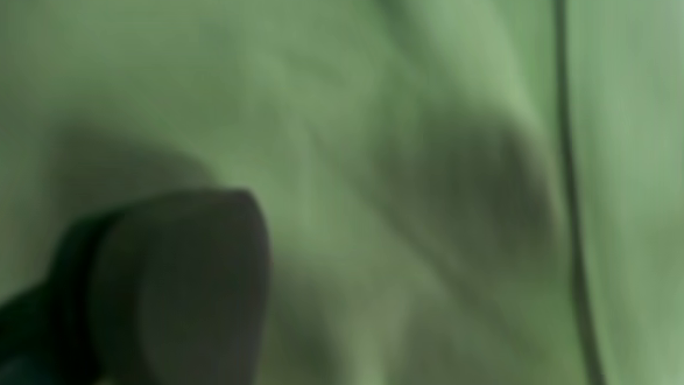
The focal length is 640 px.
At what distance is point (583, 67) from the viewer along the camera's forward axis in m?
0.15

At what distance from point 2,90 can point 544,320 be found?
4.98 inches

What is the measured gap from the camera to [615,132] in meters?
0.15

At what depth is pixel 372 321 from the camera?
14.9 cm

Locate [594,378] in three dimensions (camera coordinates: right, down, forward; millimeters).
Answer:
(63, 46, 148)

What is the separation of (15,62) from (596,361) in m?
0.14

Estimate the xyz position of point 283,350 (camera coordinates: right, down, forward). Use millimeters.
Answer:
(-13, 36, 148)

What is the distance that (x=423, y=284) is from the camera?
15.1 cm

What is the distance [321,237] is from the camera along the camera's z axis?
0.494 feet

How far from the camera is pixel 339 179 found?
15.3 centimetres

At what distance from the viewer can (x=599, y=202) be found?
0.15m

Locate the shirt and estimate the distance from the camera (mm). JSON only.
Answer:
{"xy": [407, 203], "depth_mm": 151}

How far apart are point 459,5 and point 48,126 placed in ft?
0.30

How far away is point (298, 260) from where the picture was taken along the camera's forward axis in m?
0.15

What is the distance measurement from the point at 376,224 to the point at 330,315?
2.3cm
